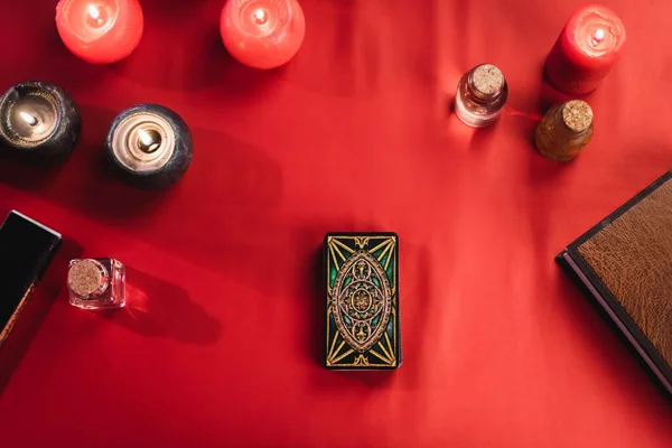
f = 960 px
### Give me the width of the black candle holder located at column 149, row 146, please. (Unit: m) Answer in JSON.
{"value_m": 0.072}

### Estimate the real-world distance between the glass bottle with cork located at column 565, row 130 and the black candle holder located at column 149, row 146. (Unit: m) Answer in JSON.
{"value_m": 0.347}

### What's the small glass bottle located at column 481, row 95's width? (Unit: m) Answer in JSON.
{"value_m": 0.043}

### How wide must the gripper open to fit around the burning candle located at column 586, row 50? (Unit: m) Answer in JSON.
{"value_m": 0.052}

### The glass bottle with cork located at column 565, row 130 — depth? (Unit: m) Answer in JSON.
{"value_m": 0.801}

